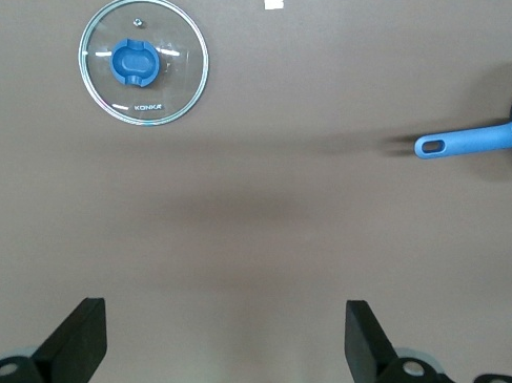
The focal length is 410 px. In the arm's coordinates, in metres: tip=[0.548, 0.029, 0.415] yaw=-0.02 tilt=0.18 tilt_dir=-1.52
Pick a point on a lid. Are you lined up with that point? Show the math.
Lid: pixel (143, 52)
Where the gripper would land: (241, 118)
Gap right in the picture ≈ -0.121 m
Gap up in the picture ≈ 0.094 m
Picture right, in the arm's axes = (cos(yaw), sin(yaw)) = (cos(-0.02), sin(-0.02)) = (1.000, -0.020)
Picture up, in the arm's axes = (-sin(yaw), cos(yaw)) = (0.020, 1.000)
Move = gap right · picture right + gap up · picture up = -0.121 · (1.000, -0.020) + 0.094 · (0.020, 1.000) = (-0.119, 0.096) m
Goal = tip + move = (0.548, 0.029) + (-0.119, 0.096) = (0.429, 0.125) m
Distance to move = √((-0.119)² + 0.096²) = 0.153 m
Lined up (within 0.02 m)? 0.153 ≥ 0.02, so no
